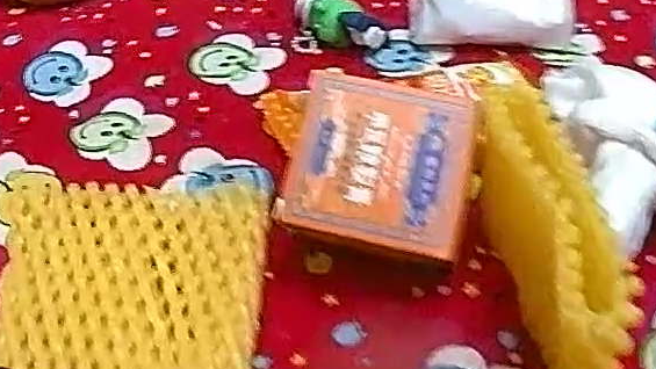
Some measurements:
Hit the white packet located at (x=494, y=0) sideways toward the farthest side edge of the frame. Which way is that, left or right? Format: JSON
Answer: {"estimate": "left"}
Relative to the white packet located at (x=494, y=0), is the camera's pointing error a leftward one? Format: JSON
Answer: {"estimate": "yes"}
